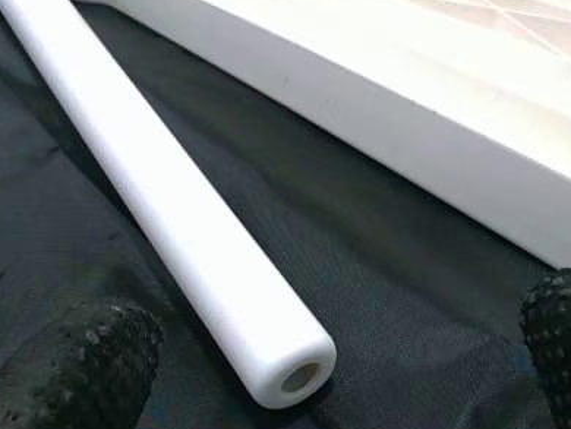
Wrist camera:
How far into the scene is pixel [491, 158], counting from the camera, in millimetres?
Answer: Roughly 200 millimetres from the viewpoint.
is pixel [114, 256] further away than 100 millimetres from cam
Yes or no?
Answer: Yes
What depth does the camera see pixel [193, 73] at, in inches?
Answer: The camera is 12.8 inches from pixel [193, 73].
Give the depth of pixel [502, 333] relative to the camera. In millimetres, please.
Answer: Its depth is about 178 millimetres.
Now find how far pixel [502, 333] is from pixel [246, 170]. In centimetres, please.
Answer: Around 12.0 centimetres, point to point.
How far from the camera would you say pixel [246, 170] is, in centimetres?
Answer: Looks like 24.6 centimetres.
